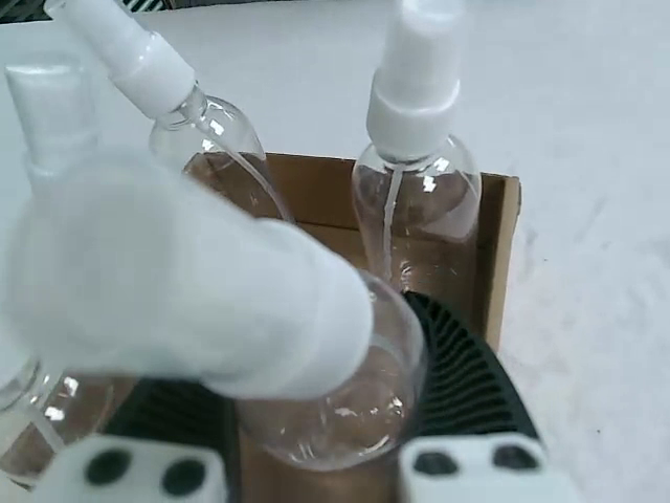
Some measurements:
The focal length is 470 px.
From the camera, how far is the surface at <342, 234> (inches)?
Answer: Approx. 10.0 inches
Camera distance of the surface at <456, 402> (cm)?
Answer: Approx. 9.2 centimetres
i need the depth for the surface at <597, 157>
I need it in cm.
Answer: Approx. 26.5 centimetres
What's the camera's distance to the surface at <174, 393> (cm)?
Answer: Approx. 9.3 centimetres
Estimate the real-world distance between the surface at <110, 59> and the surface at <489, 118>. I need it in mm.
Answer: Approx. 227 millimetres
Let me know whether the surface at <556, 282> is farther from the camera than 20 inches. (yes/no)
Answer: No
